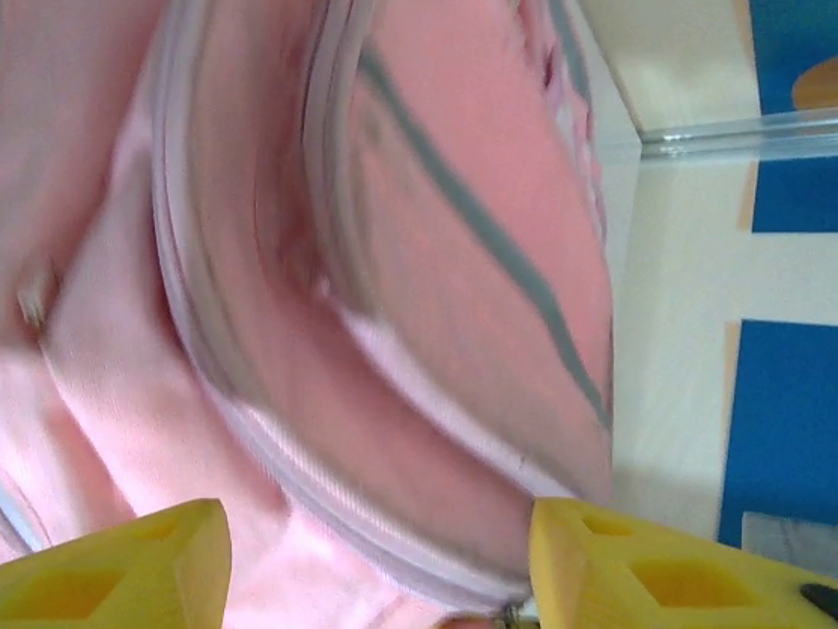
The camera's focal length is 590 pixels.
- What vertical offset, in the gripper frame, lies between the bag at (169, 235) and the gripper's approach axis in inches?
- up 1.4 inches
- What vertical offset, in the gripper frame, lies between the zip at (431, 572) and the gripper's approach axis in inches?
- down 2.2 inches
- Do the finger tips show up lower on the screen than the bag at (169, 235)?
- yes
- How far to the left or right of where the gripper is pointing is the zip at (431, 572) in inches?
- right 0.6 inches
